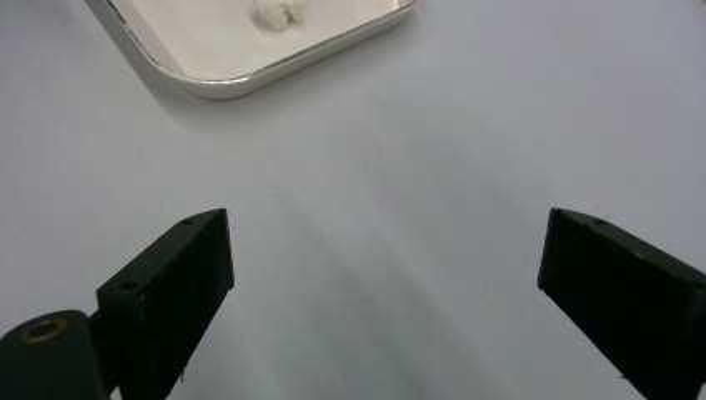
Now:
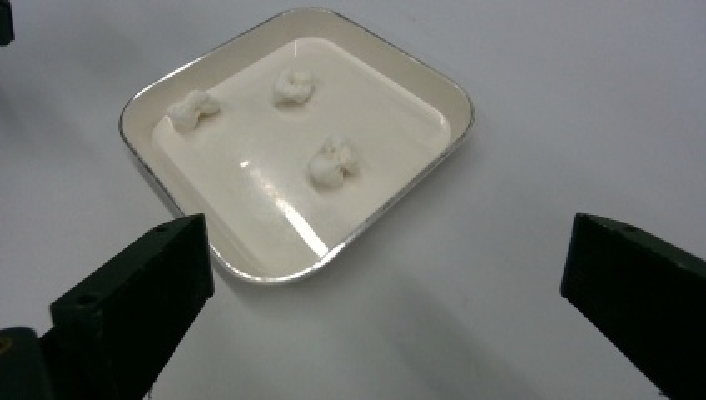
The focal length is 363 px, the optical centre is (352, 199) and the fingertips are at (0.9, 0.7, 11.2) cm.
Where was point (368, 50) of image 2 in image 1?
out of view
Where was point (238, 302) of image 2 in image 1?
[159, 107]
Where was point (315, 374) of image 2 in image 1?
[225, 178]
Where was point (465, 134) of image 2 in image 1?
[409, 3]
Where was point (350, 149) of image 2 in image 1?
out of view
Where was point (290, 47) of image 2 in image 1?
out of view
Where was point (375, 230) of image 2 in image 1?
[306, 75]
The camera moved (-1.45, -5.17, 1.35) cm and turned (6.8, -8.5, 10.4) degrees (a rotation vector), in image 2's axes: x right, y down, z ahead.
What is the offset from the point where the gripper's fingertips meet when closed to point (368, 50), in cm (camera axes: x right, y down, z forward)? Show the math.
Match in image 1: out of view, so can't triangulate
Depth by eye ≈ 22.6 cm
Right of the camera = (x − centre x) × depth / focal length = (368 − 352) × 22.6 / 363 = 1.0 cm
Down from the camera = (y − centre y) × depth / focal length = (50 − 199) × 22.6 / 363 = -9.3 cm
From the fingertips = (right, down, depth) − fingertips = (1.0, -9.3, 22.6) − (0.9, 0.7, 11.2) = (0.1, -10.0, 11.4) cm
If I closed now, would that point be between the fingertips? no
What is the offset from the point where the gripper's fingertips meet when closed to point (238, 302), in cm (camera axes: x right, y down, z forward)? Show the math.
Match in image 1: (159, 107)
Lens distortion: small
With the camera's turn undone = (159, 107) rotated by (-6.8, 8.5, -10.4) degrees = (217, 184)
Disparity in y = 184 − 302 = -118 px
Pixels from centre = 184 − 199 = -15 px
Depth = (focal length × move down − pixels from centre × move ahead) / disparity = (363 × (-5.17) − (-15) × 1.35) / (-118) = (-1876.71 − (-20.25)) / (-118) = -1856.46 / (-118) = 15.7 cm
Right of the camera = (x − centre x) × depth / focal length = (238 − 352) × 15.7 / 363 = -4.9 cm
Down from the camera = (y − centre y) × depth / focal length = (302 − 199) × 15.7 / 363 = 4.5 cm
From the fingertips = (right, down, depth) − fingertips = (-4.9, 4.5, 15.7) − (0.9, 0.7, 11.2) = (-5.8, 3.8, 4.5) cm
If I closed now, would that point be between the fingertips? no
